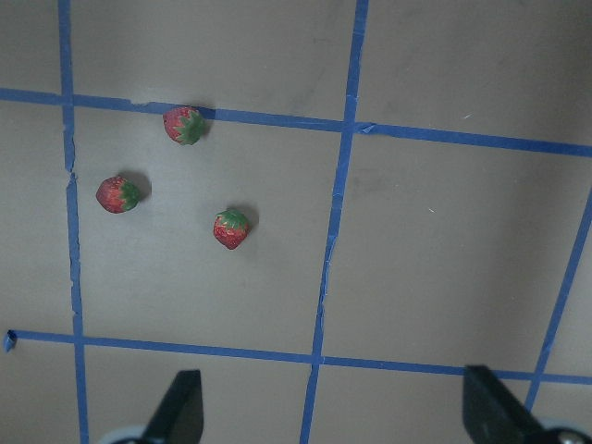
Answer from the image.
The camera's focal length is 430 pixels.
the strawberry located at [183, 122] width: 33 millimetres
the strawberry located at [183, 122] z-depth: 346 millimetres
